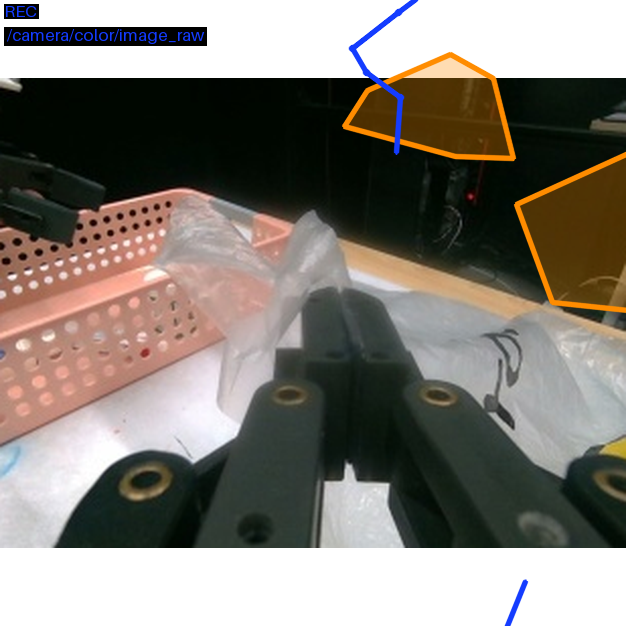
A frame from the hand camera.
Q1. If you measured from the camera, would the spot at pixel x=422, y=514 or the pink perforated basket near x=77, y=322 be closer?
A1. spot at pixel x=422, y=514

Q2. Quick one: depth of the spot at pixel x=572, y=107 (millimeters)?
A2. 1704

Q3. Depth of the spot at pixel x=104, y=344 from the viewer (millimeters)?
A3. 313

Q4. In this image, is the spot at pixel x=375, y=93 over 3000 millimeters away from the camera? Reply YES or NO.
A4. NO

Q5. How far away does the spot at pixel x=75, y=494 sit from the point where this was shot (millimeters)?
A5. 260

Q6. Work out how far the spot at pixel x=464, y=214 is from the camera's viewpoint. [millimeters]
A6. 1999

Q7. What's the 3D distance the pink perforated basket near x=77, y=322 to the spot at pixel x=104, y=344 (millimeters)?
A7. 28

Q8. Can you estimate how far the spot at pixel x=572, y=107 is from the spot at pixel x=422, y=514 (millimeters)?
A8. 2075

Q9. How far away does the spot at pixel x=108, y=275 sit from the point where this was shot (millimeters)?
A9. 501

